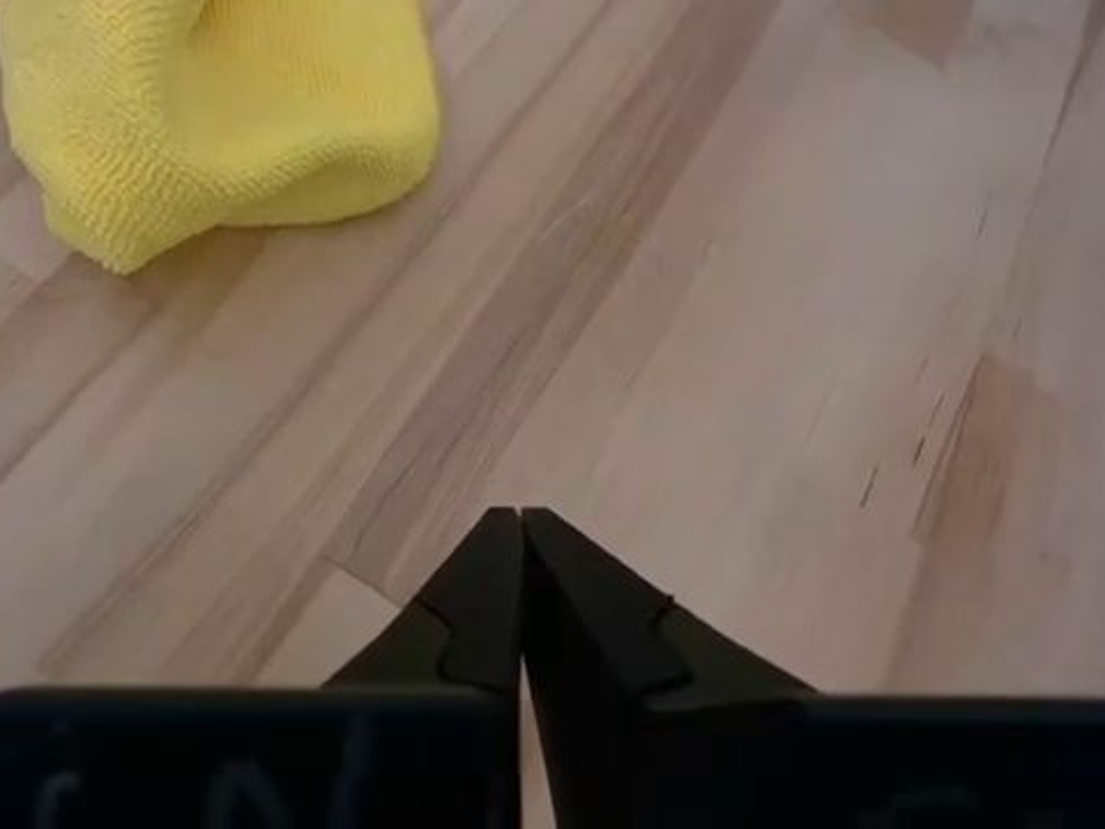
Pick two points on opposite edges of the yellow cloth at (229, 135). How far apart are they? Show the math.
Actual size ≈ 9.7 cm
Edges: (12, 135), (436, 135)
Apparent size = 436 − 12 = 424 px
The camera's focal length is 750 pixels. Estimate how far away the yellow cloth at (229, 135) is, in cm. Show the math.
Distance from the camera = focal length × actual size ÷ apparent size = 750 × 9.7 ÷ 424 = 17.2 cm
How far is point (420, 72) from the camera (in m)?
0.205
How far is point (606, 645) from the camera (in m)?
0.066
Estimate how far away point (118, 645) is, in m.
0.158
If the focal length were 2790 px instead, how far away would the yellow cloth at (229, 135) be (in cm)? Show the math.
Distance from the camera = focal length × actual size ÷ apparent size = 2790 × 9.7 ÷ 424 = 63.8 cm
